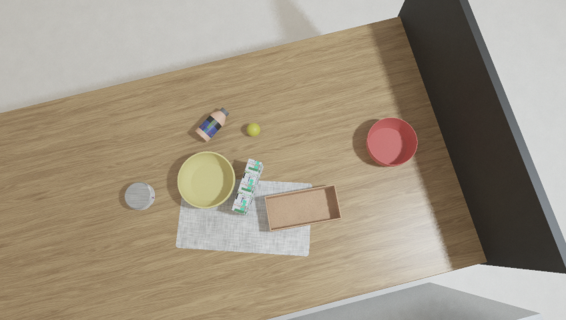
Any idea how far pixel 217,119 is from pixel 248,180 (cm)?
22.2
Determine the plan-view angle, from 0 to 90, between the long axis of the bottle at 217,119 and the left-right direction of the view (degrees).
49
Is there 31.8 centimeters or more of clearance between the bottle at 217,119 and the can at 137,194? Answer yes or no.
no
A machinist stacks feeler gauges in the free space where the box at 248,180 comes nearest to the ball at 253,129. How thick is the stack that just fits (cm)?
8.3
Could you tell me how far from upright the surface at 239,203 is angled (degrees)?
90
